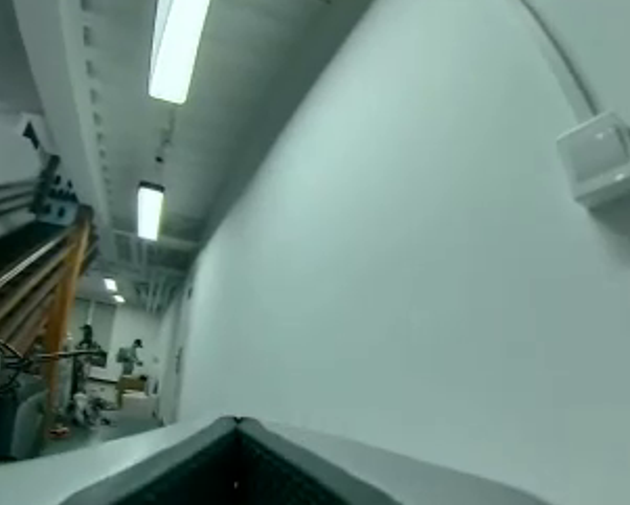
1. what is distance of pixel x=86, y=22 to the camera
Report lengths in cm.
114.0
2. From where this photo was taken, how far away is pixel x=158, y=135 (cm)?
202.3
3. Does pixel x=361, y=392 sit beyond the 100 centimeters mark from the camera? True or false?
false
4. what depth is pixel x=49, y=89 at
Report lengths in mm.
1268
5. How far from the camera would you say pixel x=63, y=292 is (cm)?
229.0
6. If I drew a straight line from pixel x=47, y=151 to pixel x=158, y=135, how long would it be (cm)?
346.5
